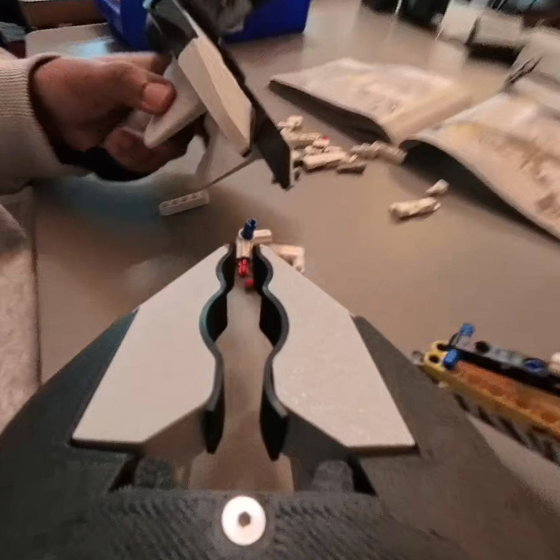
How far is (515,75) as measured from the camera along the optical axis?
0.431 m

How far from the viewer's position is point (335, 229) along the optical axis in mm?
266

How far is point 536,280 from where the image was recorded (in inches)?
9.71

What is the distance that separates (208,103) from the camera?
0.514 feet

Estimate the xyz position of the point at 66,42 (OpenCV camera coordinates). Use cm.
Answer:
(-31.9, -35.3, 48.5)

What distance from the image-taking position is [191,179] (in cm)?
29.5

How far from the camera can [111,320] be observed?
0.658 feet

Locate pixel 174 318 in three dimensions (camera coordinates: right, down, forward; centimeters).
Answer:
(-2.9, 1.0, 9.1)

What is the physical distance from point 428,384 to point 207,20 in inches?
10.81

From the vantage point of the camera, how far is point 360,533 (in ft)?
0.165

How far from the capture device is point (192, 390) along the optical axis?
72mm

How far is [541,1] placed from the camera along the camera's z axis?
7.710 feet

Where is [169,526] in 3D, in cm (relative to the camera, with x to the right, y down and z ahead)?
(-1.6, 3.4, 4.8)
